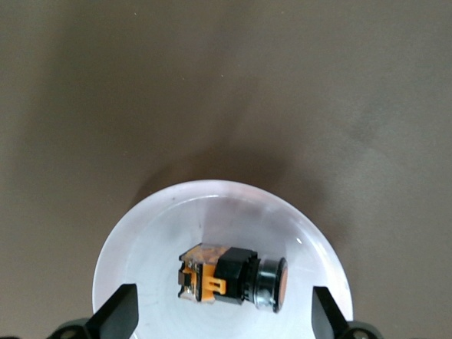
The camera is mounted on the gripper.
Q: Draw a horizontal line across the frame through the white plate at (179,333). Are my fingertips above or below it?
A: above
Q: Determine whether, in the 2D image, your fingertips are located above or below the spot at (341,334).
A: above
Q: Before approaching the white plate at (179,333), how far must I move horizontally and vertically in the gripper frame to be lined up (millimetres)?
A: left 41 millimetres, down 63 millimetres
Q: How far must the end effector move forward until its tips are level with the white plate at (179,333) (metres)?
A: 0.059 metres
